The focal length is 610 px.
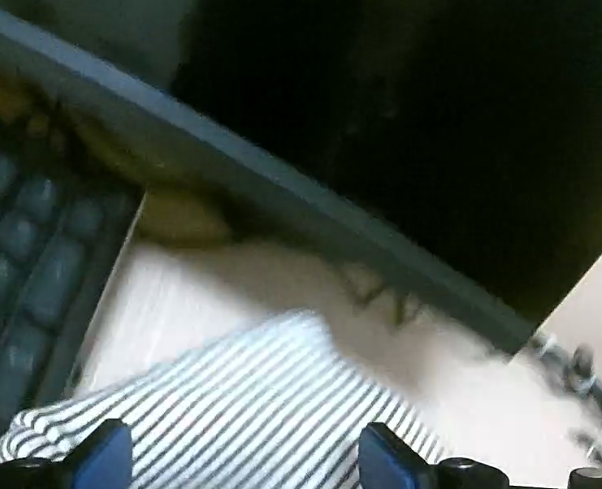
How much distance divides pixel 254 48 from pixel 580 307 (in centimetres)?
42.2

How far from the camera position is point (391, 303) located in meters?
0.428

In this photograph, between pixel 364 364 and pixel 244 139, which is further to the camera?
pixel 364 364

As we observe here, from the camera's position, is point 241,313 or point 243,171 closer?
point 243,171

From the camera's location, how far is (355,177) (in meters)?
0.224

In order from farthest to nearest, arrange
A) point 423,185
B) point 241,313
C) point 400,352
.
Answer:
point 400,352
point 241,313
point 423,185

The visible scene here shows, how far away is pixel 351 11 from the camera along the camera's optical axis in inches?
7.72

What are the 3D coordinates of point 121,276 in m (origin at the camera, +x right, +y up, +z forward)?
(-0.087, -0.015, 0.287)

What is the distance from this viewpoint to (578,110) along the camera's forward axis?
21.2cm

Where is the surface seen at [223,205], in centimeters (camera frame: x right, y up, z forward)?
(-4.8, 2.4, 38.0)

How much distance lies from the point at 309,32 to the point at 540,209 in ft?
0.370

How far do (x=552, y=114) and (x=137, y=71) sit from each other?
15.2 cm

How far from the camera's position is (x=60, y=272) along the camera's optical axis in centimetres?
20.2

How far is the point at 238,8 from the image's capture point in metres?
0.195

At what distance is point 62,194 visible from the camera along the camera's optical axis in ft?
0.724

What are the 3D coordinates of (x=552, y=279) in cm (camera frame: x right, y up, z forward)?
(10.8, -1.3, 24.3)

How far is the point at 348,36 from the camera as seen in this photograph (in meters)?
0.200

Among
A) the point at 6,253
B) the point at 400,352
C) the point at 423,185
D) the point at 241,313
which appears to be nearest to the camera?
the point at 6,253

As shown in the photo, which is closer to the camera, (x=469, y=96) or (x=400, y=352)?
(x=469, y=96)

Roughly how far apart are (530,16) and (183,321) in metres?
0.206

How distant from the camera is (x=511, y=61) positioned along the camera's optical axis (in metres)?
0.204

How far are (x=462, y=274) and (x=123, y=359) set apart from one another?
146mm

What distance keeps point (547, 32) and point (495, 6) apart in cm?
2.2
